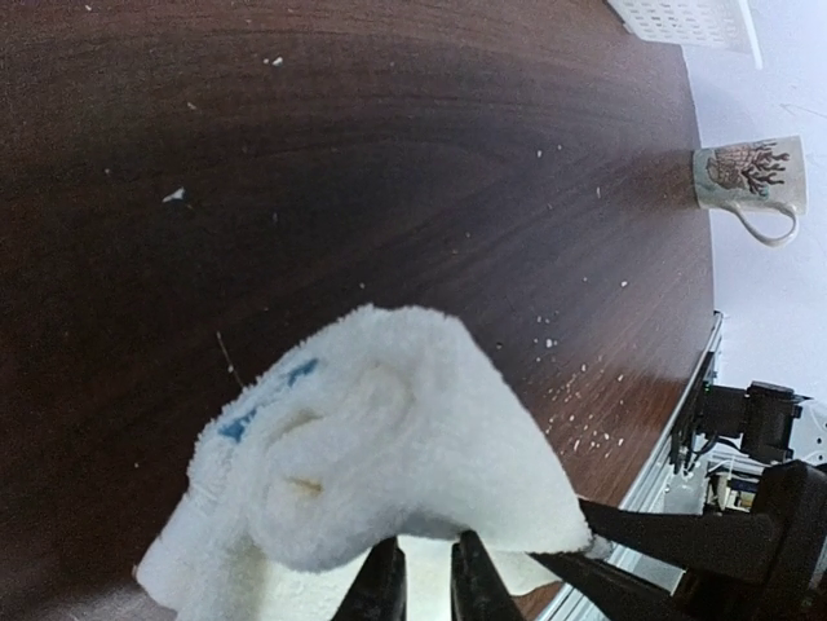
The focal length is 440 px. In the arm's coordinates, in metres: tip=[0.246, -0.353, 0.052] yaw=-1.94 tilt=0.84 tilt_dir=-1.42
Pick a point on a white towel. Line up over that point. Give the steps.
White towel: pixel (385, 430)
Where the gripper would land: (328, 490)
Gap right in the image ≈ -0.014 m, after correcting for the viewing angle (in raw pixels, the point is right of the landing spot)
Gap up in the image ≈ 0.034 m
Image right, in the arm's axes = (cos(yaw), sin(yaw)) = (cos(-1.94), sin(-1.94)) = (-0.361, -0.933)
Image up, in the arm's axes = (-sin(yaw), cos(yaw)) = (0.933, -0.361)
Move = gap right × image right + gap up × image up = -0.014 × (-0.361, -0.933) + 0.034 × (0.933, -0.361) = (0.037, 0.001) m
Goal = tip + move = (0.246, -0.353) + (0.037, 0.001) = (0.283, -0.352) m
Distance to move = √(0.037² + 0.001²) = 0.037 m
Lined up before moving (within 0.02 m)? 0.037 ≥ 0.02, so no
